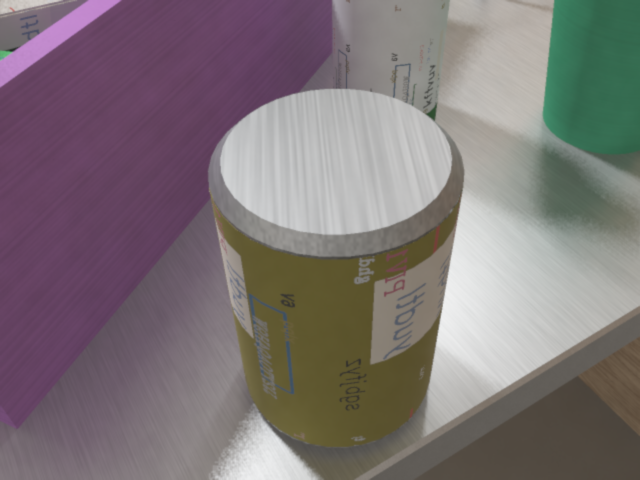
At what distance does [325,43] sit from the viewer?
0.43 meters

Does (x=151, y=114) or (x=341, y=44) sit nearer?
(x=151, y=114)

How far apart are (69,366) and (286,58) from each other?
20.6cm

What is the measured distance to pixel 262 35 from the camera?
0.34m

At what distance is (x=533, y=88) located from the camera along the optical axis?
15.99 inches

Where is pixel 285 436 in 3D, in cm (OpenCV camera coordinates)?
(-1.3, 7.4, 24.9)

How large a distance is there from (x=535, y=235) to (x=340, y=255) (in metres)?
0.18

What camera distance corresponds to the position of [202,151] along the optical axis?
1.057ft

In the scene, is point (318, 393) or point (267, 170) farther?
point (318, 393)

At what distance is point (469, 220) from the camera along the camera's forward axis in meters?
0.33

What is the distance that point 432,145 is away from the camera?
192 mm

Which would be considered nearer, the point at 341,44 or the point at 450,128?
the point at 341,44

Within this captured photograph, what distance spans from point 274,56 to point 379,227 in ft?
0.73

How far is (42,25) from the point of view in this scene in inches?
12.69

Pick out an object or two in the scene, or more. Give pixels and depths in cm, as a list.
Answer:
- can (337, 258): 16.9 cm

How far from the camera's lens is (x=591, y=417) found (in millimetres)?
1033

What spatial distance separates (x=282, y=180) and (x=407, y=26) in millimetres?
169

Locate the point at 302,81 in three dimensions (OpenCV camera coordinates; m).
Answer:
(-0.011, -0.097, 0.409)
